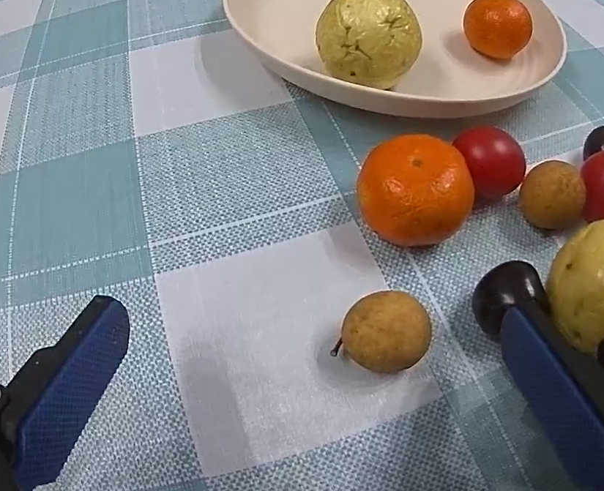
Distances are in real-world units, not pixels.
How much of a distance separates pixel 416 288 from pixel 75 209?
155 mm

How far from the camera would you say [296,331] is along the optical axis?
0.17m

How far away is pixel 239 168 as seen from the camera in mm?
206

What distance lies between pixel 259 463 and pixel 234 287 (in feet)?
0.23

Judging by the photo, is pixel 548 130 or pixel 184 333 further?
pixel 548 130

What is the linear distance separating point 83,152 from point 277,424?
0.534 feet

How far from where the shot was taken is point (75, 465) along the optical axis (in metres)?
0.13

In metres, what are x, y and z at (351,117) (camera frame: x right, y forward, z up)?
(0.025, 0.225, 0.066)

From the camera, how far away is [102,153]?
8.29 inches

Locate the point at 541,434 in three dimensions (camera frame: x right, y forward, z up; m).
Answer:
(0.086, 0.139, -0.073)

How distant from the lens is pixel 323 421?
147 millimetres

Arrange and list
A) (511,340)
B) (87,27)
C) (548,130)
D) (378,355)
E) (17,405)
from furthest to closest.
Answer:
(87,27) > (548,130) > (378,355) > (511,340) > (17,405)

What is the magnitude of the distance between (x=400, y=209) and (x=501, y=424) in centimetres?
8.9

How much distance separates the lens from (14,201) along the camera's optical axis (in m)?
0.19

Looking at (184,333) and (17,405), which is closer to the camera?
(17,405)

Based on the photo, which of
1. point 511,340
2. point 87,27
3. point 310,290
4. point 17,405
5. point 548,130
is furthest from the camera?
point 87,27

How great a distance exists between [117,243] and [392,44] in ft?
0.50

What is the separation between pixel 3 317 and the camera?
0.527 ft

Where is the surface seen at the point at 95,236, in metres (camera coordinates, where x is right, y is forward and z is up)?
(-0.091, 0.184, 0.001)

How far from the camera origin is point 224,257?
18.1 centimetres

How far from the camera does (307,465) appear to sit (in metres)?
0.14

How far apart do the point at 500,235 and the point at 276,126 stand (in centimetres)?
12.1
